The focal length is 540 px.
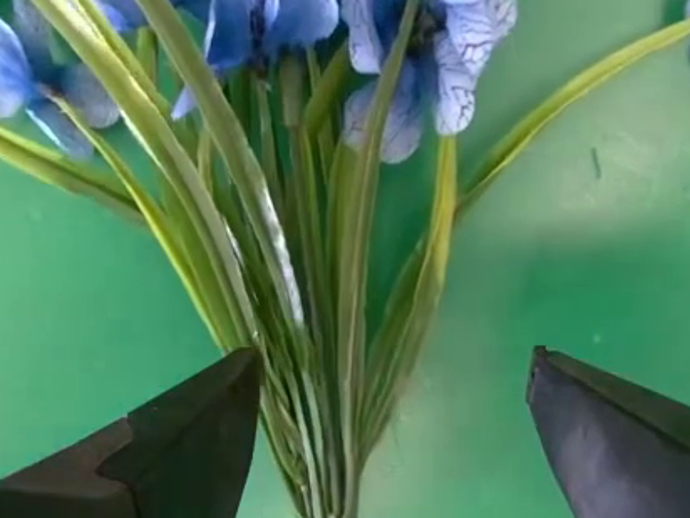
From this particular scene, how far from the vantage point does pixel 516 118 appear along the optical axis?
0.380ft

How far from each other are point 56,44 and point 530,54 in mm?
95

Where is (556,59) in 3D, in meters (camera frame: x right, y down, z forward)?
(0.044, -0.041, 0.113)

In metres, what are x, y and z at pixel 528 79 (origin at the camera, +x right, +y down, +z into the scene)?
(0.039, -0.038, 0.114)

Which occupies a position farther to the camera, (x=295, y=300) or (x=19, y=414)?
(x=19, y=414)

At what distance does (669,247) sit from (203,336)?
108mm

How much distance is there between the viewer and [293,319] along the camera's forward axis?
0.107 meters

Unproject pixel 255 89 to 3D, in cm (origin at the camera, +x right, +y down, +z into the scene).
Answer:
(-1.6, -3.1, 10.0)

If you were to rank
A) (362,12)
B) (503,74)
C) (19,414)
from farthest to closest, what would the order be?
(19,414) → (503,74) → (362,12)

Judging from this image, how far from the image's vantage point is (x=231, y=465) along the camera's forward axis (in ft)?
0.283

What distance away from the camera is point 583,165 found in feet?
0.382

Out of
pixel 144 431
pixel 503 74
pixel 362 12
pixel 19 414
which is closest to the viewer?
pixel 144 431

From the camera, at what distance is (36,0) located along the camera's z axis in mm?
96

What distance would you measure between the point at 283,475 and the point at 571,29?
11.4 centimetres

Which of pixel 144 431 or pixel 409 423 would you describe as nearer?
pixel 144 431

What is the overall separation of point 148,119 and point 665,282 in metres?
0.113

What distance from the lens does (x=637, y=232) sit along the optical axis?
11.8 cm

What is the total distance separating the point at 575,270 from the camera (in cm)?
12.0

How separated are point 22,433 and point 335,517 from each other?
8.4 cm

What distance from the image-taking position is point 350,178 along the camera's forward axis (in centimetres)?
10.3

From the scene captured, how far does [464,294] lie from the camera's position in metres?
0.123

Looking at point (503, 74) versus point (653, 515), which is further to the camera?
point (503, 74)

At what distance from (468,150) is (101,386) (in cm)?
10.5
